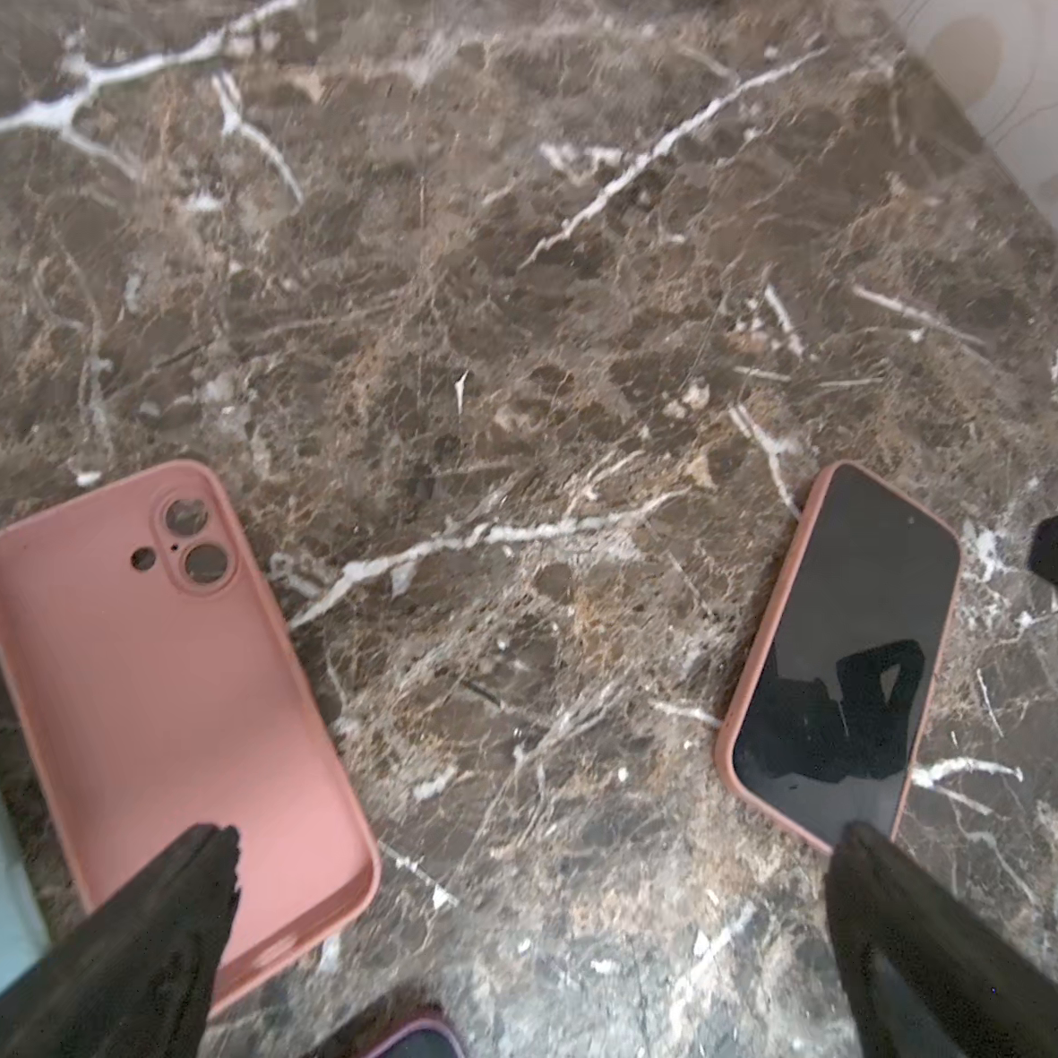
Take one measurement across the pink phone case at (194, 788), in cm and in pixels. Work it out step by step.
Real size ~ 15.4 cm
Edge pixels: (75, 500), (272, 975)
Size in the image = sqrt((272 - 75)**2 + (975 - 500)**2) = 514 px
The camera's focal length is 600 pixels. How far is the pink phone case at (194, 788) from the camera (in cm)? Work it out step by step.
Depth = focal length * real size / size in the image = 600 * 15.4 / 514 = 18.0 cm
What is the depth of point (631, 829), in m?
0.216
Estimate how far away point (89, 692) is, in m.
0.188
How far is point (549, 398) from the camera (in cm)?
26.0
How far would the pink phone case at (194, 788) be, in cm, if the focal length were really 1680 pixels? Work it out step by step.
Depth = focal length * real size / size in the image = 1680 * 15.4 / 514 = 50.3 cm
